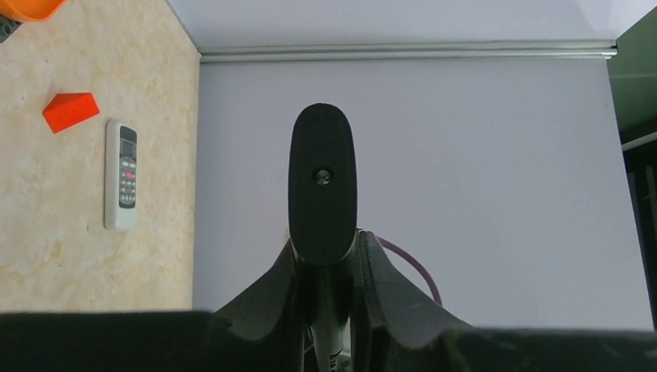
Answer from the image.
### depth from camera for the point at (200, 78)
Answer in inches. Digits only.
38.4

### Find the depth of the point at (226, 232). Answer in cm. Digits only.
91.2

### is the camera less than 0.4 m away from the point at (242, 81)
no

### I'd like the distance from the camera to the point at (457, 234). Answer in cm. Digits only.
90.5

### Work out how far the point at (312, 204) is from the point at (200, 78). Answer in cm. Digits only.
95.9

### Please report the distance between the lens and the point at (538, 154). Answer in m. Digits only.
0.934

